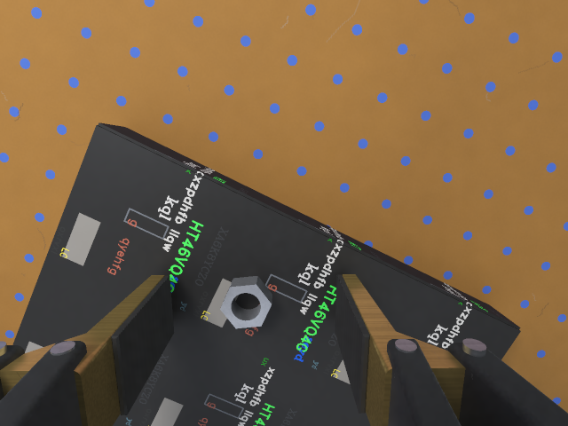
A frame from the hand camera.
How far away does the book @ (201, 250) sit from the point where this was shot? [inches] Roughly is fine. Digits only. 5
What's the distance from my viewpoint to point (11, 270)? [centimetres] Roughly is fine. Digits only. 14
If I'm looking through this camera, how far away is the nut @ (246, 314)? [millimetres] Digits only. 121
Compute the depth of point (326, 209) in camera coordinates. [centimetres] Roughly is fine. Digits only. 14
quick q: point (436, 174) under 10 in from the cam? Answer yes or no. yes
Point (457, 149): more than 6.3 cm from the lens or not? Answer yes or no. yes
